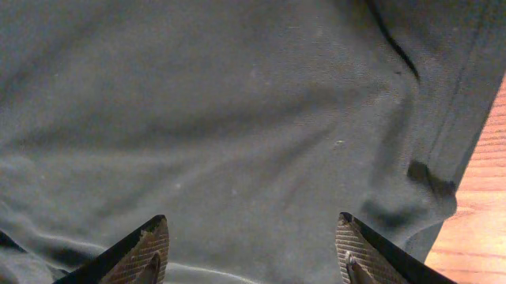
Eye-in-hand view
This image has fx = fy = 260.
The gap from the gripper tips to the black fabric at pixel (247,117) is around 0.094 metres.
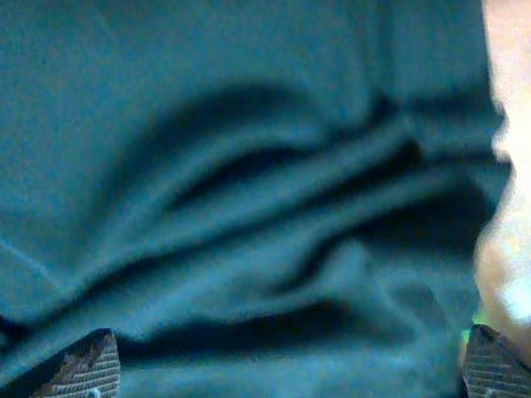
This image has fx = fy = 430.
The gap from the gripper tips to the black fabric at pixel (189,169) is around 0.082 metres.
